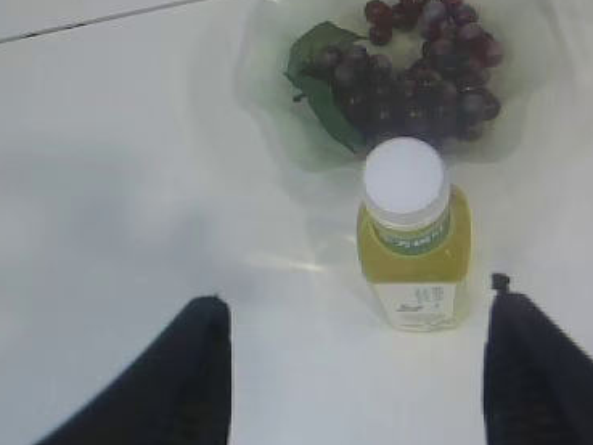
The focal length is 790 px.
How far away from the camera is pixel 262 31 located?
0.586m

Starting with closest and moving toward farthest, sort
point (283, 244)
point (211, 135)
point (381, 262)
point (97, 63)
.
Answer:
point (381, 262) < point (283, 244) < point (211, 135) < point (97, 63)

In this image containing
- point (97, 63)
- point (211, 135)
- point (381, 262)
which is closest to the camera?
point (381, 262)

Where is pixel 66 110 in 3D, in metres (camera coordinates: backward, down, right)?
(-0.654, -0.092, -0.187)

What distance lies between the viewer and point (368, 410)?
1.718 feet

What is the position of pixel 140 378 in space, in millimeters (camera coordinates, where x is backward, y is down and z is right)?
(-95, 18, -18)

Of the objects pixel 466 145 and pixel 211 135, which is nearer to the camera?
pixel 466 145

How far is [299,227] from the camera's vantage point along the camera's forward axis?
577 millimetres

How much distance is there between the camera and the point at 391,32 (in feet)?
1.951

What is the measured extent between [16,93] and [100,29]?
8.7 centimetres

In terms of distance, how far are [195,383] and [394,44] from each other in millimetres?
531

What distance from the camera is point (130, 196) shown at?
0.614m

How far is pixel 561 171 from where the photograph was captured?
55.1 cm

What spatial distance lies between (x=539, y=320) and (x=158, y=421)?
53 mm

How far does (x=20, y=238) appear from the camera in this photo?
62.1cm

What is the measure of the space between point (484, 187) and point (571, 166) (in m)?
0.063

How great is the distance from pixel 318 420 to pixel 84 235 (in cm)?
22.6

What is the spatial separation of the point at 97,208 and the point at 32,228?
0.051 metres

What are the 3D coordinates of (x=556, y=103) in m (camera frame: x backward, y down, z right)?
(-0.570, -0.087, 0.192)

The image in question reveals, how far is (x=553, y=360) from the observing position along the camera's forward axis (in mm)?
97

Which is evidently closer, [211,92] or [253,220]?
[253,220]

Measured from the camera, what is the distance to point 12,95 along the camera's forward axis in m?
0.670

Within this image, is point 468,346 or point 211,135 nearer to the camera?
point 468,346
